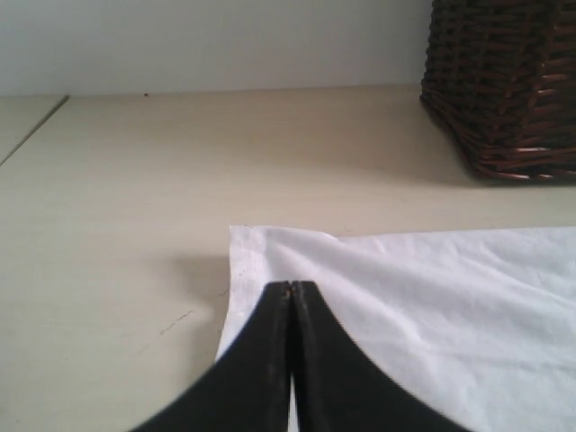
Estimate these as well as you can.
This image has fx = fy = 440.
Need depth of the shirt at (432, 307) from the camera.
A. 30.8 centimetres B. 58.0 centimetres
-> A. 30.8 centimetres
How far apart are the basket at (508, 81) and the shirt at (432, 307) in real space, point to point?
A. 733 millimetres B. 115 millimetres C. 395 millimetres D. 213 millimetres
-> D. 213 millimetres
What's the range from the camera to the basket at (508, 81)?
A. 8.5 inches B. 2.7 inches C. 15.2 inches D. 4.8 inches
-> C. 15.2 inches
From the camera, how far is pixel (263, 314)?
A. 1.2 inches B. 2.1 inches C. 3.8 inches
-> C. 3.8 inches
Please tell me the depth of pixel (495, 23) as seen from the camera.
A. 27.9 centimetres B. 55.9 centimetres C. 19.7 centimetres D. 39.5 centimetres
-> D. 39.5 centimetres
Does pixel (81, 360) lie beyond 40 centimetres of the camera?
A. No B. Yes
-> A. No
